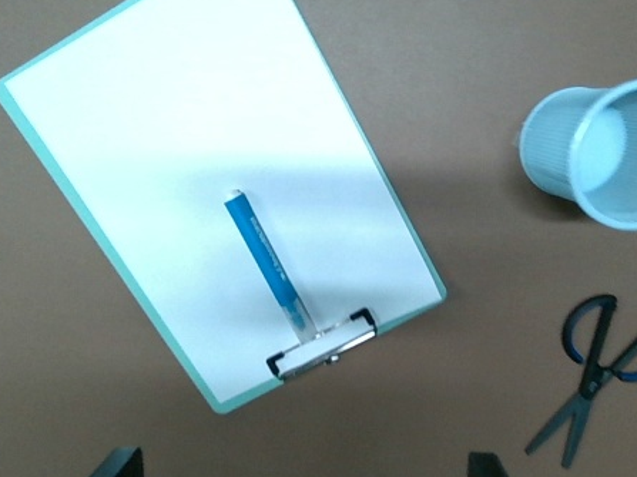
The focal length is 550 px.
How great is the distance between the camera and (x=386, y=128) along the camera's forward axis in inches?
16.41

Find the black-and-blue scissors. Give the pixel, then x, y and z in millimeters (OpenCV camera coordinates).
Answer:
[604, 370], at (244, 113, 450)

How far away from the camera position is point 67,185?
1.417 ft

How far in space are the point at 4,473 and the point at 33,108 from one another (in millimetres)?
320

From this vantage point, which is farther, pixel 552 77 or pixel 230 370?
pixel 230 370

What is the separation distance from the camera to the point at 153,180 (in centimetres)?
42.8

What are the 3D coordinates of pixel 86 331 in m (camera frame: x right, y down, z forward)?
(-0.191, 0.077, 0.459)

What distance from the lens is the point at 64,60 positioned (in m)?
0.411

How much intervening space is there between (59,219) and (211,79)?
6.41 inches

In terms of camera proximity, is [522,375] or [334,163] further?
[522,375]

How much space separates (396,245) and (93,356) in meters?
0.268

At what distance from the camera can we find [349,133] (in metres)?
0.415

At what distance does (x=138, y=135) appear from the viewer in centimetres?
42.2

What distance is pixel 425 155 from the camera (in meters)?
0.420

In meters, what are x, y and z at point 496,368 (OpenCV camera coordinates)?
(0.151, 0.110, 0.456)

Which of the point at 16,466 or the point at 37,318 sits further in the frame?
the point at 16,466

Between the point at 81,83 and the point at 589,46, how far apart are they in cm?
37.1

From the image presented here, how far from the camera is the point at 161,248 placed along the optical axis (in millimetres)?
440
